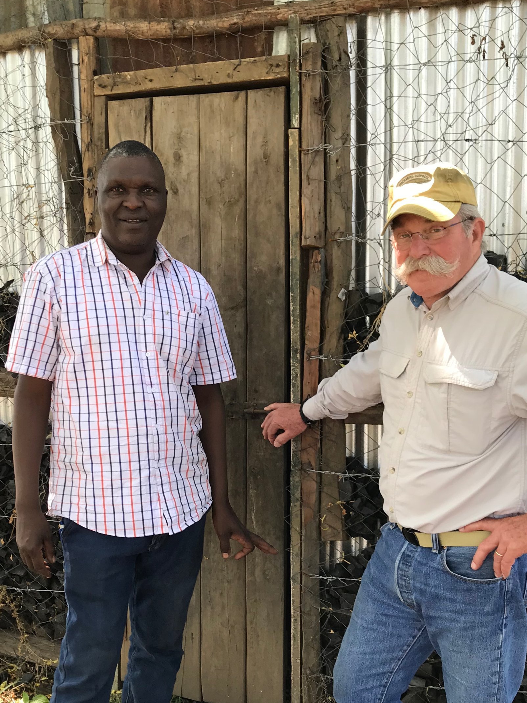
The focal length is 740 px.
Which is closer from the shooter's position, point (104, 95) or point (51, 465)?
point (51, 465)

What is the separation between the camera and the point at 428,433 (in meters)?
2.41

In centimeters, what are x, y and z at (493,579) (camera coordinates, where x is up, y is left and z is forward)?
(-71, -71, 233)

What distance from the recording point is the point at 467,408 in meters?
2.32

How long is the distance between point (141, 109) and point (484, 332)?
2.12m

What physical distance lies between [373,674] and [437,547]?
587mm

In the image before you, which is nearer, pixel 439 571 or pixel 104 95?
pixel 439 571

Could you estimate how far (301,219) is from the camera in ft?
11.1

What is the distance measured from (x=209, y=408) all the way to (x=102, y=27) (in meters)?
1.96

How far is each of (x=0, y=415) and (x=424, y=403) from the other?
8.43 ft

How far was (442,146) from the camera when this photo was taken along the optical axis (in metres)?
3.28

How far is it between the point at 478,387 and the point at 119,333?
118 cm

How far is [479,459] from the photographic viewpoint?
92.0 inches

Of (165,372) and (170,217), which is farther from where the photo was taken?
(170,217)

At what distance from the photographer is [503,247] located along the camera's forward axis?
3.26 m

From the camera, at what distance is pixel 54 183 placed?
3800 mm

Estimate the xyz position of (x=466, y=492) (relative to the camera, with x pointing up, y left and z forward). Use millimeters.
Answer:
(-443, -635, 2345)

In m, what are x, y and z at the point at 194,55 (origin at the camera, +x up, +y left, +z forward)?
(1.40, 0.33, 3.59)

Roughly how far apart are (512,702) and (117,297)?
2233 millimetres

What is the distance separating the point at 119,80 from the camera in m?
3.58

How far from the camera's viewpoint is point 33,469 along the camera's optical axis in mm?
2474
